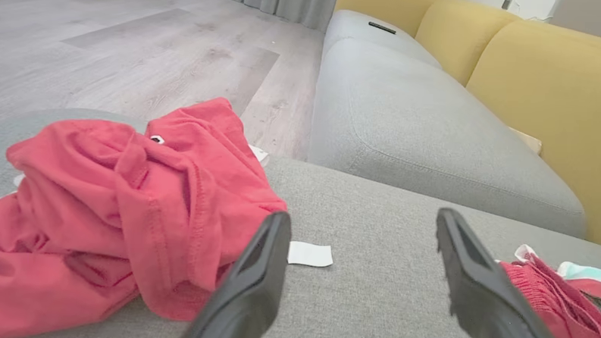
What's nearer the camera in this picture, the spot at pixel (86, 24) or the spot at pixel (513, 125)?
the spot at pixel (513, 125)
Does the spot at pixel (282, 84) sit beyond the 40 inches mark from the camera? Write 1 for yes and 0 for no.
1
What's the depth to the spot at pixel (336, 168)?
26.7 inches
Can you tell me whether the spot at pixel (328, 192) or the spot at pixel (409, 116) is closer to the camera?
the spot at pixel (328, 192)
From the viewpoint of this shot, is the spot at pixel (251, 98) under 80 inches away? Write 1 for yes and 0 for no.
1
